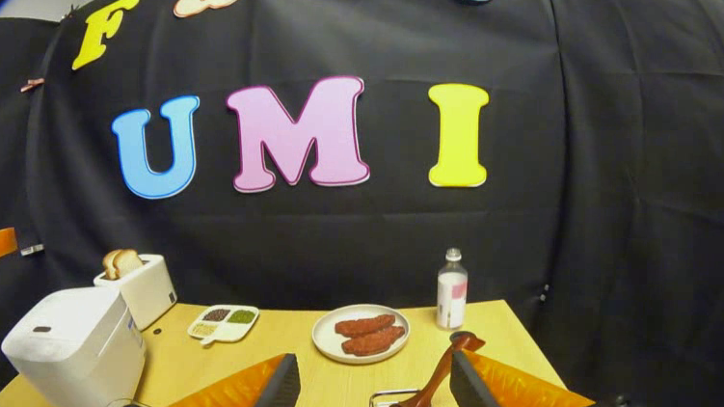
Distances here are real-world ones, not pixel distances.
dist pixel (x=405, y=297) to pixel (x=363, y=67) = 749 mm
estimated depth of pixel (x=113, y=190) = 747 mm
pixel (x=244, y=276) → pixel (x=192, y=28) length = 873 mm
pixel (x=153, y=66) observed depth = 691 mm
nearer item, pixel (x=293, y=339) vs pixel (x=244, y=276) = pixel (x=293, y=339)
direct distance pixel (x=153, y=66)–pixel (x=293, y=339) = 956 mm
